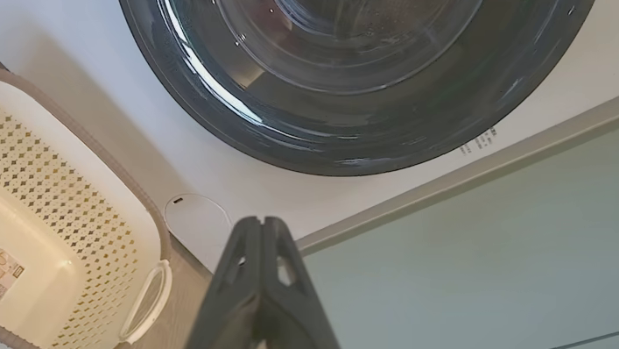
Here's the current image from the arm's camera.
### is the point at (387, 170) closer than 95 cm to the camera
yes

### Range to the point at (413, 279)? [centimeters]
72.4 cm

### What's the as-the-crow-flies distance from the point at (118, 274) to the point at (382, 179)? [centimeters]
36.9 cm

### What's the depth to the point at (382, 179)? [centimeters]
60.3 cm

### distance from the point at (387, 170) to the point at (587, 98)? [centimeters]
24.0 cm

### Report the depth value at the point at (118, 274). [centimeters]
52.5 cm

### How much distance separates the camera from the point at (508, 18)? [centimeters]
46.4 cm

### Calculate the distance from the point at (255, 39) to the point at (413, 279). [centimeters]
45.8 cm

